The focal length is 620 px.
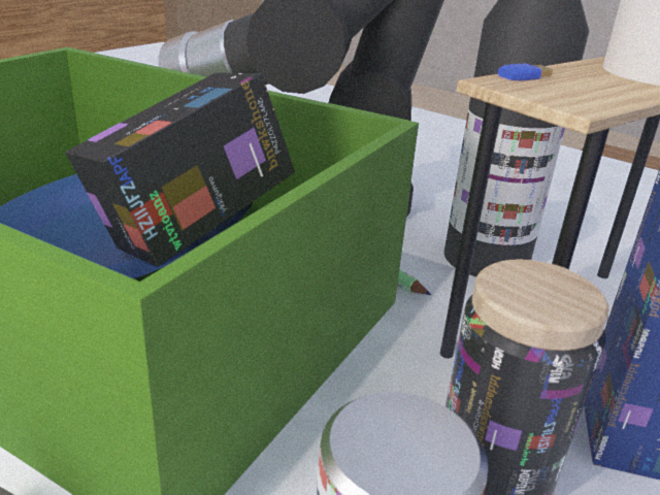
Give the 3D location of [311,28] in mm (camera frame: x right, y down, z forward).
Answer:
(-16, -191, 542)

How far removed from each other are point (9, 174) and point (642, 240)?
0.572m

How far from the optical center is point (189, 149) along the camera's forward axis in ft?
1.307

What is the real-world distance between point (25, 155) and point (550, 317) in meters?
0.544

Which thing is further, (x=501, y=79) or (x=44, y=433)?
(x=501, y=79)

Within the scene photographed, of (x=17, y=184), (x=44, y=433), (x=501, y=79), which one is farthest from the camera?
(x=17, y=184)

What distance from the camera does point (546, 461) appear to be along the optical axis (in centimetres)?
35.1

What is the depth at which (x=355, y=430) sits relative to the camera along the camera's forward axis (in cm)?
28.0

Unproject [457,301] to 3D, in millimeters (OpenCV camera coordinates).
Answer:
(97, 41, 477)

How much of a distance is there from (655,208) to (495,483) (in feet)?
0.621

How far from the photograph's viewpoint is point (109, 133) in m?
0.406

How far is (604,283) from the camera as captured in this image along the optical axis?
0.623 meters

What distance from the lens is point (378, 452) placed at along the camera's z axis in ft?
0.886

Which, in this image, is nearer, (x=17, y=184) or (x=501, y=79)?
(x=501, y=79)

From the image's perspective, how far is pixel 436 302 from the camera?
574mm

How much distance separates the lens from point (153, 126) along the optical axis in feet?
1.284

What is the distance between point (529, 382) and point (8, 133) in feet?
1.773
